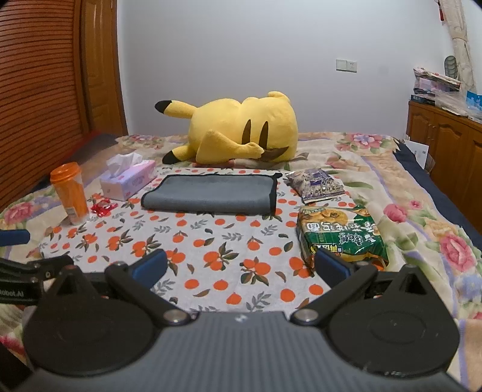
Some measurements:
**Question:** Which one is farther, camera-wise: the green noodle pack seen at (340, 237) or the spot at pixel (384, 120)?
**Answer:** the spot at pixel (384, 120)

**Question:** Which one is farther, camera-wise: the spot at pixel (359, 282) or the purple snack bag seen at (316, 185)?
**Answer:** the purple snack bag seen at (316, 185)

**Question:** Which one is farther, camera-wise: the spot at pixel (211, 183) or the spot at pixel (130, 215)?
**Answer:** the spot at pixel (211, 183)

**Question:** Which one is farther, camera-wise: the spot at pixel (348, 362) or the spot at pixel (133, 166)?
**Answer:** the spot at pixel (133, 166)

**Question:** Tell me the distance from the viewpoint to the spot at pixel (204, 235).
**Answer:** 39.5 centimetres

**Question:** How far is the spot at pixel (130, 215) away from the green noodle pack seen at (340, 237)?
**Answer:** 43.1 centimetres

